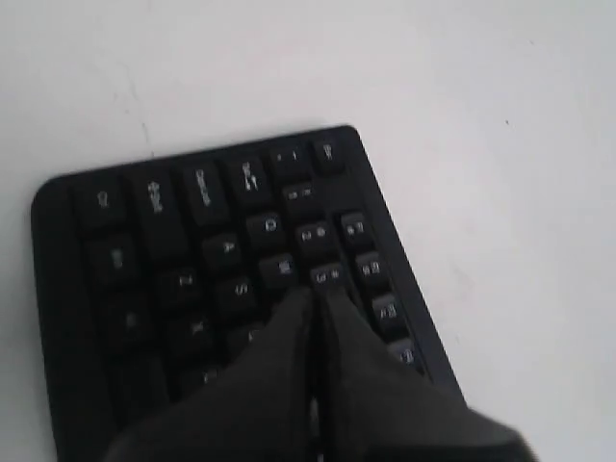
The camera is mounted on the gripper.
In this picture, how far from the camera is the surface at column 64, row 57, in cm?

21.8 centimeters

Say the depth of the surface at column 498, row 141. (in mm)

268 millimeters

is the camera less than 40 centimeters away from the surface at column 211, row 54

yes

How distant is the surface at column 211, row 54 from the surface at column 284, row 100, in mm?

43 millimeters

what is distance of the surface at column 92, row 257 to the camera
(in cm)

17.6 centimeters

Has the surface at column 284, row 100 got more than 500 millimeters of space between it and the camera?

no

